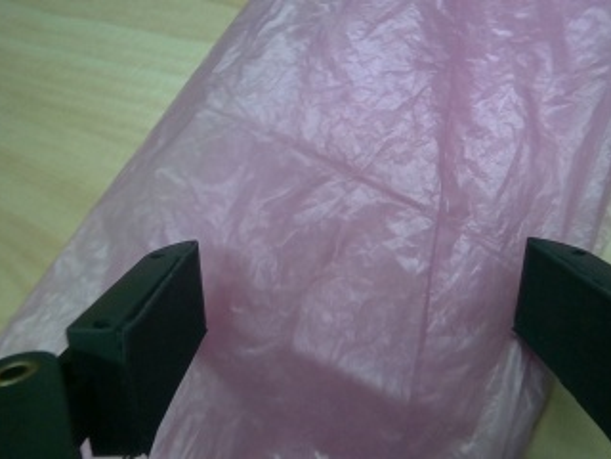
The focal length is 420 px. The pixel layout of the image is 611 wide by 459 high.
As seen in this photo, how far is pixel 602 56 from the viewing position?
4.81 inches

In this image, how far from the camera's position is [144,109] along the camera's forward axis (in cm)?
13.8

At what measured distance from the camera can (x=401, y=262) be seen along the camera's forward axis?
0.362ft

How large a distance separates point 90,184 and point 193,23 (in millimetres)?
67

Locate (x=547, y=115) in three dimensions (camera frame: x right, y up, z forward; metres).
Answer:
(0.071, 0.033, 0.119)

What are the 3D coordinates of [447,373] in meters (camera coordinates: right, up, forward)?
(0.035, -0.035, 0.100)

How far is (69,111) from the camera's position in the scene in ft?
0.46

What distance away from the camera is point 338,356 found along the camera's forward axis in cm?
10.4

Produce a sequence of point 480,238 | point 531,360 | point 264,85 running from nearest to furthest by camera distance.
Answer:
point 531,360, point 480,238, point 264,85

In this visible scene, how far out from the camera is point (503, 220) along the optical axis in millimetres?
111

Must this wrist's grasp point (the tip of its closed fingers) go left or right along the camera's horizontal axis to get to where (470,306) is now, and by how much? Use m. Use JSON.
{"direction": "right", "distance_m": 0.027}

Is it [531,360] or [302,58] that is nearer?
[531,360]

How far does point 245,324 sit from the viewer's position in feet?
0.34

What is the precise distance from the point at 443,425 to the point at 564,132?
0.288 feet

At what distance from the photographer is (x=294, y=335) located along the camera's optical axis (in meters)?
0.11

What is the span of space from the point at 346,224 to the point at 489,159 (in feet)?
0.15

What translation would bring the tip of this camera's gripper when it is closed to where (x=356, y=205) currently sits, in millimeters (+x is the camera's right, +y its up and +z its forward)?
(1, 13, 5)

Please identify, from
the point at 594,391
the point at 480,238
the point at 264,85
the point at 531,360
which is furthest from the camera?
the point at 264,85

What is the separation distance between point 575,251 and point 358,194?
57 millimetres

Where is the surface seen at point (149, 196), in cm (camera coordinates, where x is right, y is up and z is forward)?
(-4.6, 1.0, 12.5)

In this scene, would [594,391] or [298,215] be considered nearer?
[594,391]

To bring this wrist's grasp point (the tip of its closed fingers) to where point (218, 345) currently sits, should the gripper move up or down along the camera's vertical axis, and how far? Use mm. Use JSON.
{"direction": "down", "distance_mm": 21}

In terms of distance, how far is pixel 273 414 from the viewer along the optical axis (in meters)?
0.10

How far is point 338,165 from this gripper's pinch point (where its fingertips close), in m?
0.03

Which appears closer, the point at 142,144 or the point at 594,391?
the point at 594,391

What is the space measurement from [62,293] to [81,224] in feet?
0.07

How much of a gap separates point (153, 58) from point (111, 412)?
12.2cm
